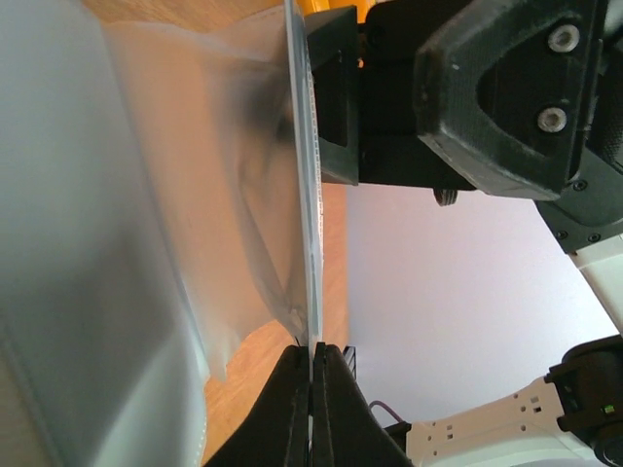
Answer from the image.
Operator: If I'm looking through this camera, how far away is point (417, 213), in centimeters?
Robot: 75.9 cm
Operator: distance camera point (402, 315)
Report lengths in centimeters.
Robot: 78.7 cm
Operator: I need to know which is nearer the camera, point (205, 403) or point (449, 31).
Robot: point (449, 31)
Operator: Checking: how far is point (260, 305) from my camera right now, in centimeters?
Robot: 24.8 cm
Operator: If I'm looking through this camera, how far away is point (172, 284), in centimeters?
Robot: 21.3 cm
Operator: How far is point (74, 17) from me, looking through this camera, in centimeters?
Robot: 15.8 cm
